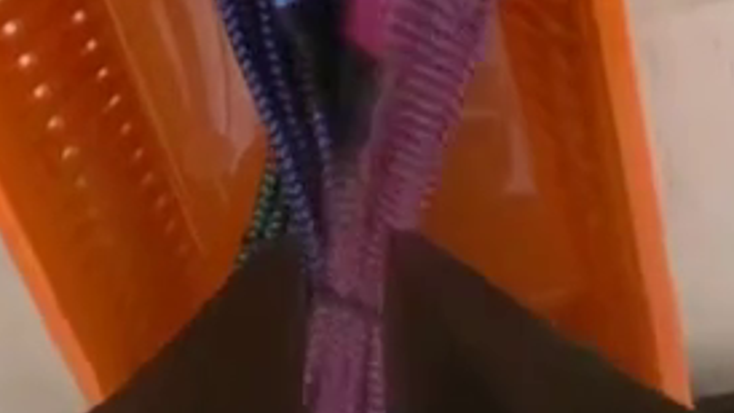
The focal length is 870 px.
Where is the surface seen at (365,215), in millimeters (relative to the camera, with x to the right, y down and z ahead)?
(-1, 1, 142)

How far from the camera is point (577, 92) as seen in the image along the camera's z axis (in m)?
0.165

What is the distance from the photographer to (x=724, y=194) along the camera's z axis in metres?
0.236

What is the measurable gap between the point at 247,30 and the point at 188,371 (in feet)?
0.287

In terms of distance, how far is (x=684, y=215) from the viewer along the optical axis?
23.9 centimetres

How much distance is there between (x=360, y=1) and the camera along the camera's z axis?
5.45 inches

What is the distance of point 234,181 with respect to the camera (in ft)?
0.719

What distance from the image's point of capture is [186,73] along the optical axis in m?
0.207

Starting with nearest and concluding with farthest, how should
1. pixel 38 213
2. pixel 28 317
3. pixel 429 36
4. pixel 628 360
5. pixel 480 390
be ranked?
pixel 480 390
pixel 429 36
pixel 38 213
pixel 628 360
pixel 28 317

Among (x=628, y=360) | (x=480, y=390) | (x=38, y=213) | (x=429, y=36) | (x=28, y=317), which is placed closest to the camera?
(x=480, y=390)

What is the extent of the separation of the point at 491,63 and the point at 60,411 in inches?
6.98

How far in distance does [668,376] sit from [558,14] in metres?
0.071

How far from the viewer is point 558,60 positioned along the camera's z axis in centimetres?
17.4

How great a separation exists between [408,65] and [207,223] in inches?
3.98

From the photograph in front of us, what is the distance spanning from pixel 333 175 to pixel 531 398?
0.079 metres

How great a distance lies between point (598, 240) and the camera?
18.8cm

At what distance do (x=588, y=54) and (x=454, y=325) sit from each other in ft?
0.271

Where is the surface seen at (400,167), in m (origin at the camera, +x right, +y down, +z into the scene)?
(0.005, -0.007, 0.142)

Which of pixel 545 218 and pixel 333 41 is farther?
pixel 545 218

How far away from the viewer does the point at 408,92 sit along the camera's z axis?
0.455 ft

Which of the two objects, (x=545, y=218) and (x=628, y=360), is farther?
(x=545, y=218)

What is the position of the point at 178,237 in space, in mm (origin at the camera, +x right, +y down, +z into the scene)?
(-48, 8, 215)
